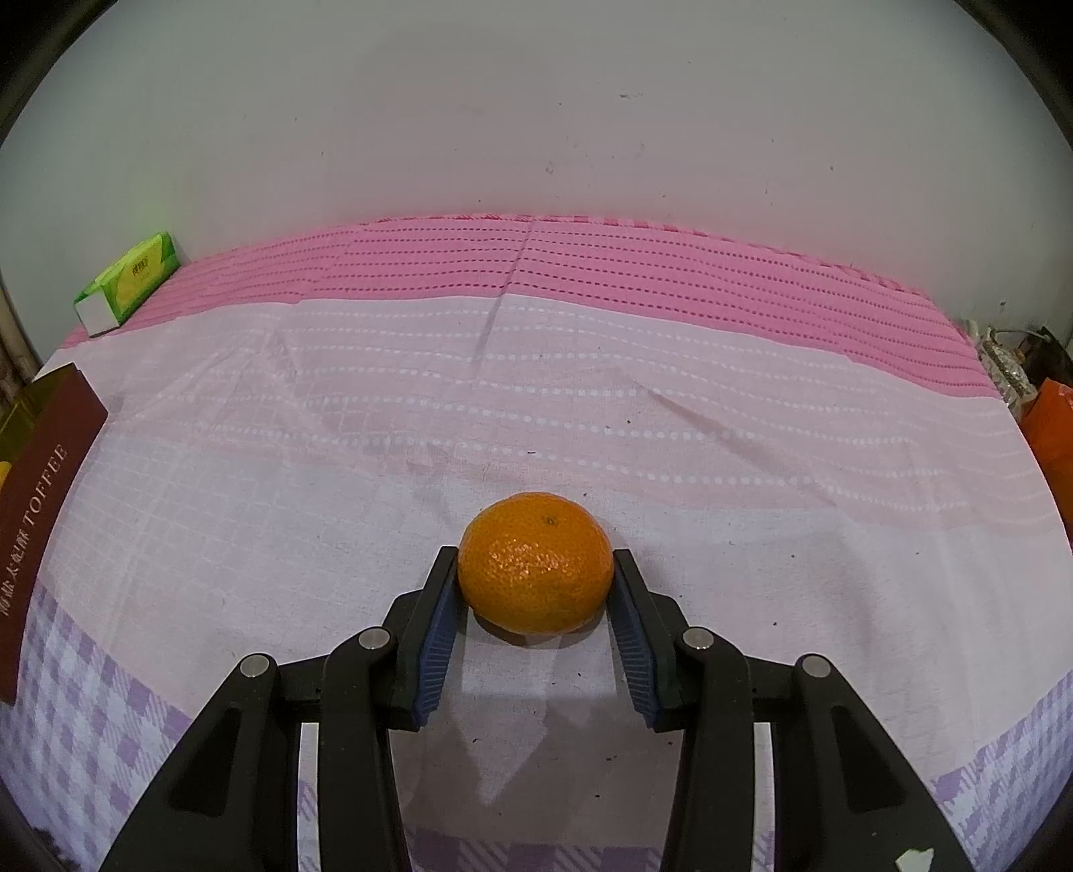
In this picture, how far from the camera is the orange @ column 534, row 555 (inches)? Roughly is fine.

4

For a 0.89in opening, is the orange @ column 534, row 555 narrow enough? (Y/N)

N.

